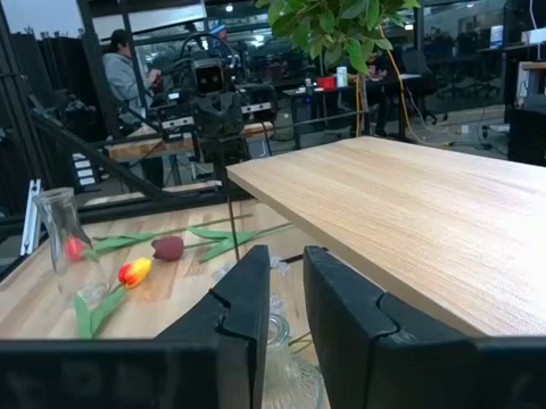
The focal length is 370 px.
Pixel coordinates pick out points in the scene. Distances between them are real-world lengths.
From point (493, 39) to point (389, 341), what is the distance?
5.015 metres

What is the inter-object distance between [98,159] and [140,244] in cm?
21.8

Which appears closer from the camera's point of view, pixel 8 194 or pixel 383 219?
pixel 383 219

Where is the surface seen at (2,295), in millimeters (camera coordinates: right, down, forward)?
(-374, 127, 495)

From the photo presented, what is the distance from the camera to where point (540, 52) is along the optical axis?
3462 millimetres

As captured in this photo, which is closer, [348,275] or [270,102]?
[348,275]

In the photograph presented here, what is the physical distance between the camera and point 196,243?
0.585 metres

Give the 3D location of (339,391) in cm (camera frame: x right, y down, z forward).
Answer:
(1.4, 3.9, 7.8)

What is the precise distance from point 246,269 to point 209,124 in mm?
498

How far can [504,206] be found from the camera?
266 millimetres

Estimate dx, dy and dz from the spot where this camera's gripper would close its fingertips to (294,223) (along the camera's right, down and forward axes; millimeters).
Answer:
(9, -4, 174)

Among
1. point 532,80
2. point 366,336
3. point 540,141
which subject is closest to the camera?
point 366,336

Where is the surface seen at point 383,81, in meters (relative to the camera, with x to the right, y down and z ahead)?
(1.274, -1.422, 4.298)

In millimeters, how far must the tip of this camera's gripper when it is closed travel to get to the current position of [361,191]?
221

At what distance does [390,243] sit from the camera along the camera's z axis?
23.0cm

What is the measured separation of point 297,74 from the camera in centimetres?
424.0

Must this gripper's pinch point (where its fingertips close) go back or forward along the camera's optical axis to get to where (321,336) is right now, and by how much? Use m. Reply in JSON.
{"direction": "back", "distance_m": 0.020}

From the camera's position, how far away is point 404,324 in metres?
0.064

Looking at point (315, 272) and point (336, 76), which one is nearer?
point (315, 272)

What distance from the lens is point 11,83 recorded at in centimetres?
63.4

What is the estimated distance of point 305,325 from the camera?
0.374 metres

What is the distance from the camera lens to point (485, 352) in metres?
0.039

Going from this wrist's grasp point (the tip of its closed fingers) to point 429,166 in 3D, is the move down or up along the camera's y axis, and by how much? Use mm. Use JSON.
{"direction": "up", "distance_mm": 55}

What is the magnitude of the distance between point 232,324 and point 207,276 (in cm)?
43.6

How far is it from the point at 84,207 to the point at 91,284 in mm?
359

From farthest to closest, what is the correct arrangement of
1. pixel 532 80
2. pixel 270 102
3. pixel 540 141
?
pixel 532 80
pixel 540 141
pixel 270 102

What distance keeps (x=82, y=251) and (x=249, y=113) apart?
1.074ft
